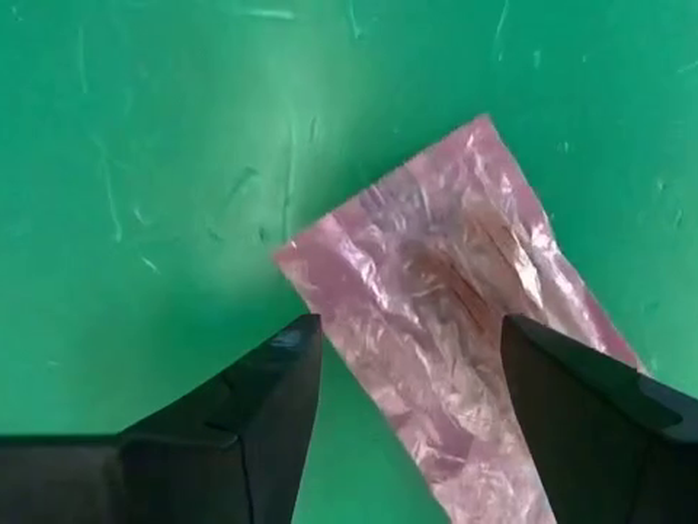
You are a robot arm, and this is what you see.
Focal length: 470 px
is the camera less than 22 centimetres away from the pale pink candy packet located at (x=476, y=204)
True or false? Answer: true
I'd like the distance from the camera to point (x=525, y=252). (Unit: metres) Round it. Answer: 0.12
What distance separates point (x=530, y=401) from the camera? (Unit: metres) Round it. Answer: 0.09
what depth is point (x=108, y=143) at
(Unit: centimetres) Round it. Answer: 12
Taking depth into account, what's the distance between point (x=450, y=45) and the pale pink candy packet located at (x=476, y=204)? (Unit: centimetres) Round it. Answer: 4
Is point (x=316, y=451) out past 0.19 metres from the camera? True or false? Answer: false
